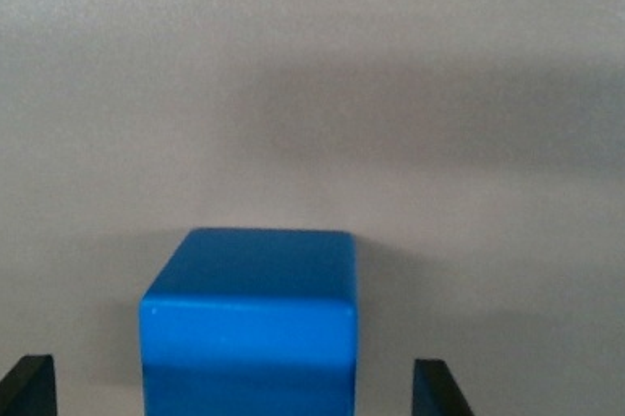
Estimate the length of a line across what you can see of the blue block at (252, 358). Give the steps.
True span ≈ 4.8 cm
Edges: (141, 355), (355, 362)
Span in pixels = sqrt((355 - 141)^2 + (362 - 355)^2) = 214 px
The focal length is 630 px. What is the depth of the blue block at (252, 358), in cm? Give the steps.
Depth = focal length * true span / span in pixels = 630 * 4.8 / 214 = 14.1 cm
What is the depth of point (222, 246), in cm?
16.9
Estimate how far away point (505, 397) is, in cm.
18.9
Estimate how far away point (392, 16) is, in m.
0.170
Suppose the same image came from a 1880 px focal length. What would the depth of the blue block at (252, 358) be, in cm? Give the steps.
Depth = focal length * true span / span in pixels = 1880 * 4.8 / 214 = 42.2 cm
